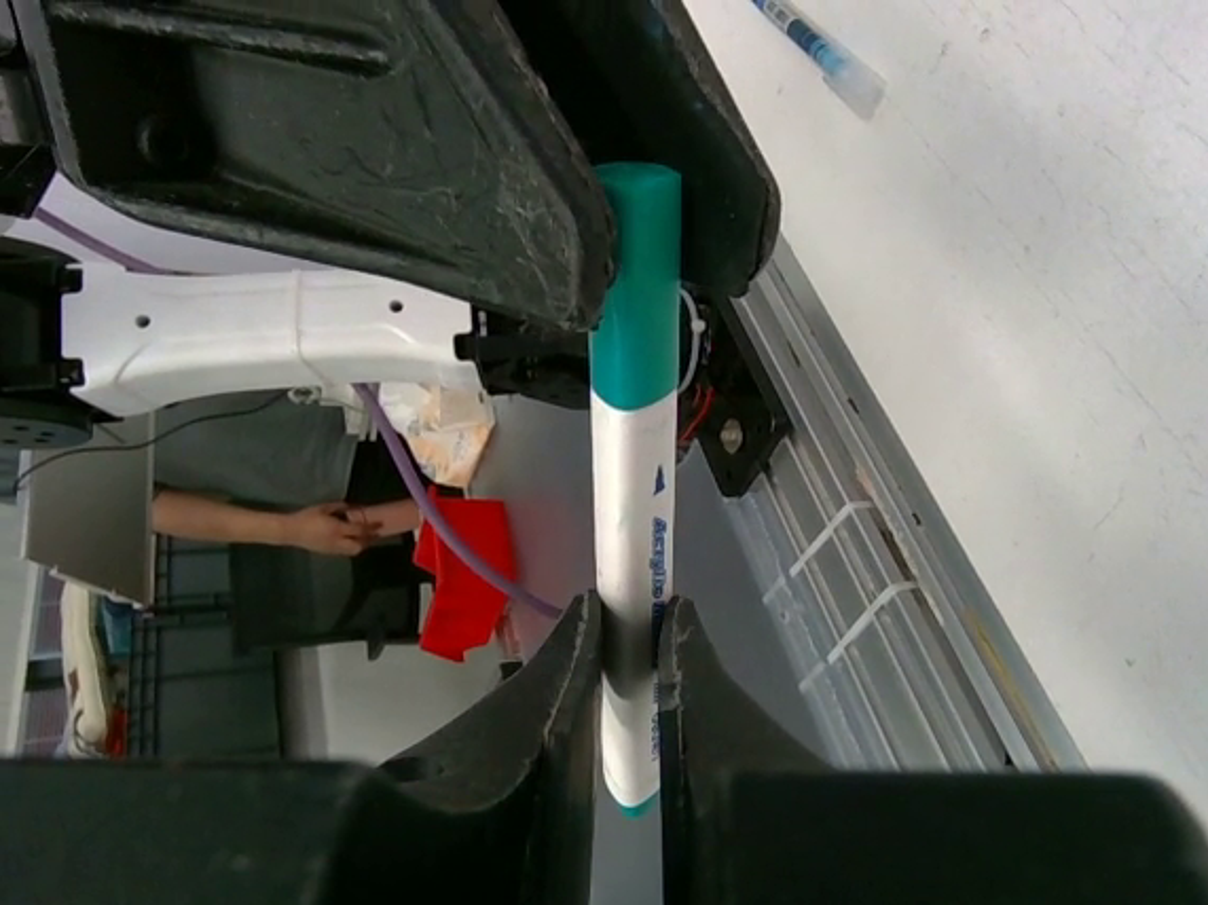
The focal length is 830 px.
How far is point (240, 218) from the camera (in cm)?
10.5
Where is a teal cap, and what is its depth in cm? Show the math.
Position in the image: (633, 347)
Opposite edges: (633, 409), (638, 164)
Apparent size = sqrt((638 - 633)^2 + (409 - 164)^2) = 245 px
True size ≈ 3.2 cm
Distance from the camera = focal length * true size / apparent size = 830 * 3.2 / 245 = 10.8 cm
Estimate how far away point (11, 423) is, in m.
0.386
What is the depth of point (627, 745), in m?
0.150
